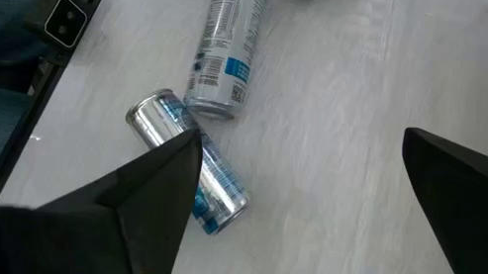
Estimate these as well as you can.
[request] Horizontal alignment with the soda can at (158, 117) requires moving which way, left or right?
[reply] left
[request] Tool tip moves 80 millimeters along its heading. Still short of the soda can at (158, 117) afterwards? Write 1 for yes and 0 for no.
[reply] 1
